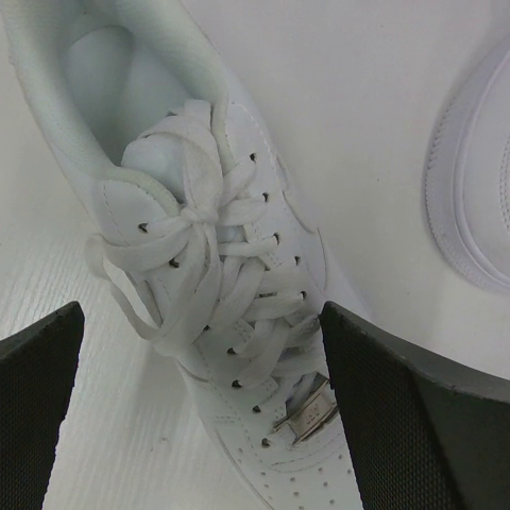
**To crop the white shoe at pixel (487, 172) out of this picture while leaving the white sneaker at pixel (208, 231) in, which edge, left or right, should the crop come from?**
Right

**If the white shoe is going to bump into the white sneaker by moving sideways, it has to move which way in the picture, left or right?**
Left

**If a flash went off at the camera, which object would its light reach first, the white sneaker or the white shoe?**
The white sneaker

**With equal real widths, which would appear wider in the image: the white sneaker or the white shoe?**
The white sneaker

